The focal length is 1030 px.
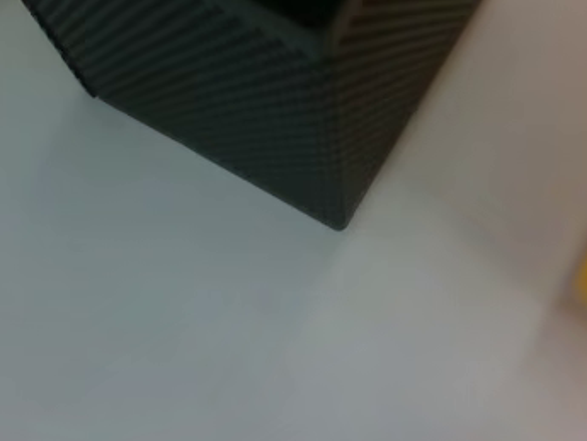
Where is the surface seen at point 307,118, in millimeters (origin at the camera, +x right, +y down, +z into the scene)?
(2, -17, 168)

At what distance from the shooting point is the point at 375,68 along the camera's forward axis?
0.559 ft

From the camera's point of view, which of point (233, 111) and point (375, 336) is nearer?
point (233, 111)

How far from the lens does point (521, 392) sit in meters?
0.22

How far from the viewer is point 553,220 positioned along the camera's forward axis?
0.23 m

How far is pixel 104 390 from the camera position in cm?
22.6

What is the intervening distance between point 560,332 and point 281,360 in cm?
5.8

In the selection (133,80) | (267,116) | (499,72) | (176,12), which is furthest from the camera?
(499,72)

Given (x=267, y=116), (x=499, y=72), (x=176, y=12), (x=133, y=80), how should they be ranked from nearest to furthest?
(x=176, y=12), (x=267, y=116), (x=133, y=80), (x=499, y=72)

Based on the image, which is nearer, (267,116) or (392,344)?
(267,116)

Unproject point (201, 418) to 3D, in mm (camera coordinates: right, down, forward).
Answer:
(-20, 42, 223)

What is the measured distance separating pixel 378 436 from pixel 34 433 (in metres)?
0.07

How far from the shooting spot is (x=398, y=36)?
6.90 inches

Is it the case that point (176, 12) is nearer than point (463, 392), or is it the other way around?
point (176, 12)

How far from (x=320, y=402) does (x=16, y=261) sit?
77mm

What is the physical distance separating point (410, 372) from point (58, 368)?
3.02 inches

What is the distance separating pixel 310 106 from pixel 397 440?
0.287ft

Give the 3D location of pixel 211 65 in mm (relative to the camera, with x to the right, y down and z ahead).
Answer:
(-13, -26, 169)

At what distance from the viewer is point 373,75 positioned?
172mm

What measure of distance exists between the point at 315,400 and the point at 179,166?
0.203 ft

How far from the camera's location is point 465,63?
241mm

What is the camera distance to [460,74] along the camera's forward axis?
0.788ft

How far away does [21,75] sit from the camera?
0.25 meters
